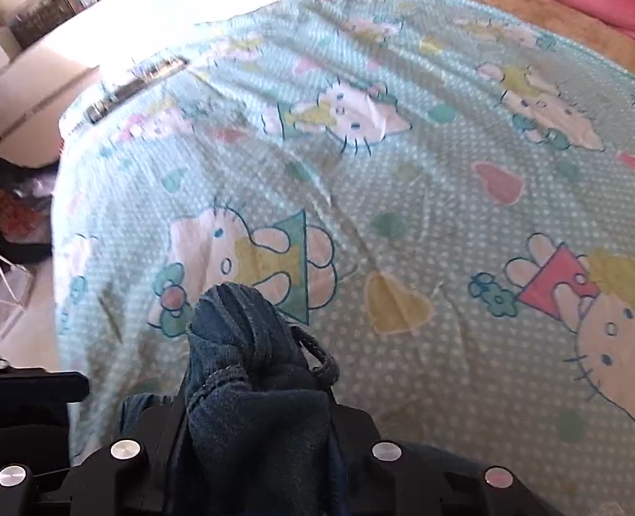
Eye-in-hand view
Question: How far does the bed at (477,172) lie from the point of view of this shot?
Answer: Around 0.229 m.

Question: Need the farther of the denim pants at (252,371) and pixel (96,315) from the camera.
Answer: Pixel (96,315) is further.

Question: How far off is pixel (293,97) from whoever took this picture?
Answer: That's 0.330 m.

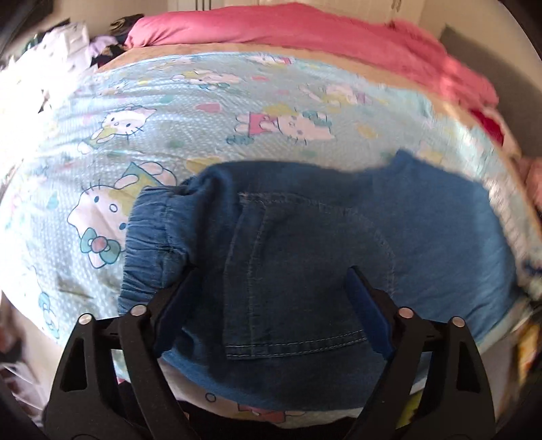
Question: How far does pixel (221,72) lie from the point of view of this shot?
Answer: Around 0.311 m.

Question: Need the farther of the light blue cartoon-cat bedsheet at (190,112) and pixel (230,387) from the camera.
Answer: The light blue cartoon-cat bedsheet at (190,112) is further.

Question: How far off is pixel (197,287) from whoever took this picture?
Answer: That's 0.096 m.

